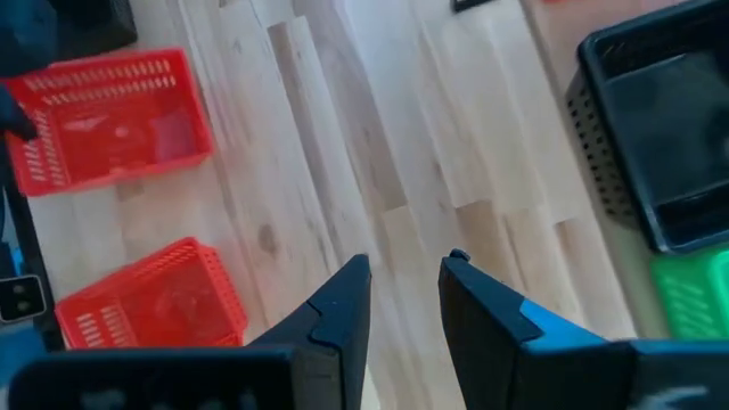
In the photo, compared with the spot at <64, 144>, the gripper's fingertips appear lower.
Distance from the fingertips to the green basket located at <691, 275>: 165mm.
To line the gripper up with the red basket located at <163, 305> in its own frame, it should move 233mm to the left and 182mm down.
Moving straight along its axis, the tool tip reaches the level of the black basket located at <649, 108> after 141mm.
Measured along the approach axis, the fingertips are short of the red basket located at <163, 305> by 234mm.
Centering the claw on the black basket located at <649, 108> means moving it 165mm to the right and 33mm up.
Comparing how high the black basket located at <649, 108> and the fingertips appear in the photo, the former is higher.
